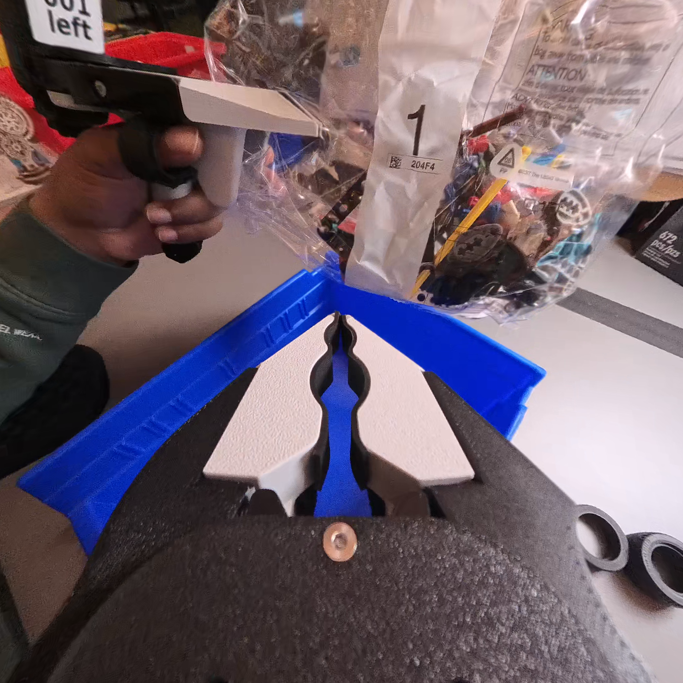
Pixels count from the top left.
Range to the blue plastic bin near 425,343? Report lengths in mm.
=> approx. 265 millimetres
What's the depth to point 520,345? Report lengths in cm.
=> approx. 33.4 centimetres
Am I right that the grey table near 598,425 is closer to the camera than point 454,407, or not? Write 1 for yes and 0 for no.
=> 0
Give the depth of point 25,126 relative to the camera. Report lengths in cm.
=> approx. 47.2 centimetres
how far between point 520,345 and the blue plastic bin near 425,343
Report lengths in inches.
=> approx. 5.8 inches
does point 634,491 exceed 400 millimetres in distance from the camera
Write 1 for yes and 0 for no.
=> 0
